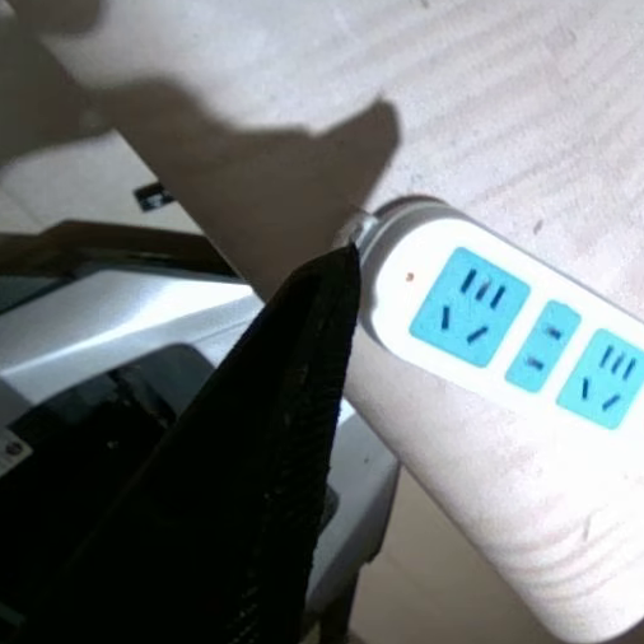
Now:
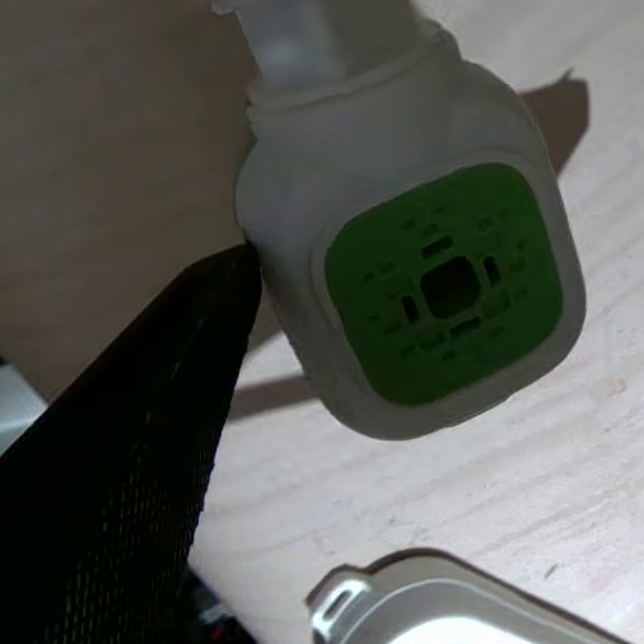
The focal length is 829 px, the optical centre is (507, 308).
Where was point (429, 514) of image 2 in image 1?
[422, 160]
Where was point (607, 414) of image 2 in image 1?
[564, 65]
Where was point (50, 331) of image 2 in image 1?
out of view
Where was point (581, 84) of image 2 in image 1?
out of view
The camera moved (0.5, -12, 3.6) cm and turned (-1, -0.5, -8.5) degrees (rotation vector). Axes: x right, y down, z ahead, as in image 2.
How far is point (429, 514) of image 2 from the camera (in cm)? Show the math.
In image 1: (422, 160)
Lens distortion: small
Corrected for the turn = (422, 160) rotated by (1, 0.5, 8.5) degrees = (453, 135)
Shift in y = 135 - 514 = -379 px
Pixels from centre = 135 - 308 = -173 px
Depth = (focal length * move down - pixels from centre * move ahead) / shift = (829 * (-12) - (-173) * 3.6) / (-379) = (-9948 - (-622.8)) / (-379) = -9325.2 / (-379) = 24.6 cm
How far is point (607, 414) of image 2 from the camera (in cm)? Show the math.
In image 1: (564, 65)
Lens distortion: small
Corrected for the turn = (564, 65) rotated by (1, 0.5, 8.5) degrees = (608, 61)
Shift in y = 61 - 414 = -353 px
Pixels from centre = 61 - 308 = -247 px
Depth = (focal length * move down - pixels from centre * move ahead) / shift = (829 * (-12) - (-247) * 3.6) / (-353) = (-9948 - (-889.2)) / (-353) = -9058.8 / (-353) = 25.7 cm
